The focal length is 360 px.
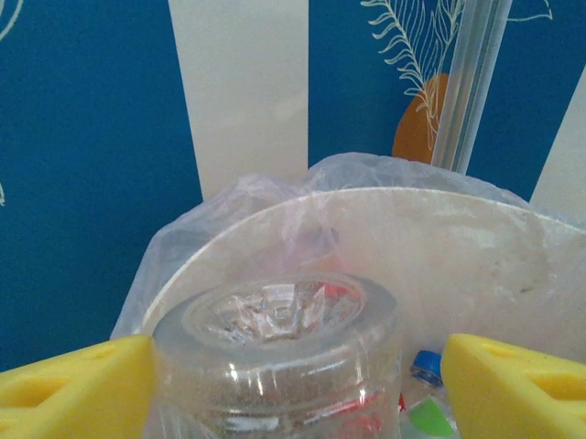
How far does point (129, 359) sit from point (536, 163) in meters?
0.544

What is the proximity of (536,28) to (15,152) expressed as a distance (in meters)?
0.538

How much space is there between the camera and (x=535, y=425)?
0.061 meters

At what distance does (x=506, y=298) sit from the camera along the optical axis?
0.820ft

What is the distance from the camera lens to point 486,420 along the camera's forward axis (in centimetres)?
7.5

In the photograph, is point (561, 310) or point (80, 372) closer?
point (80, 372)

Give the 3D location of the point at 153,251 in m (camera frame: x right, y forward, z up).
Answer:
(-0.069, 0.176, -0.016)

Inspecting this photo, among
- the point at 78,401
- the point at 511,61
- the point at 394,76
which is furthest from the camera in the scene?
the point at 511,61

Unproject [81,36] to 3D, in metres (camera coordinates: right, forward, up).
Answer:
(-0.131, 0.219, 0.112)

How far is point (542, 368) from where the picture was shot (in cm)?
7.2

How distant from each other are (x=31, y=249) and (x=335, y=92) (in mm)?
299

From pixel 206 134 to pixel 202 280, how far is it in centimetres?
15.0

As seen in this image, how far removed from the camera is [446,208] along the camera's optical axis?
0.811 ft

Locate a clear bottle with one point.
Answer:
[276,358]

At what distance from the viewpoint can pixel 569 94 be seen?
0.421 metres

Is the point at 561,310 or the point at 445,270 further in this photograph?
the point at 445,270

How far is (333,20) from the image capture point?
0.330 meters

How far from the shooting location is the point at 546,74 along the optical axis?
432 millimetres
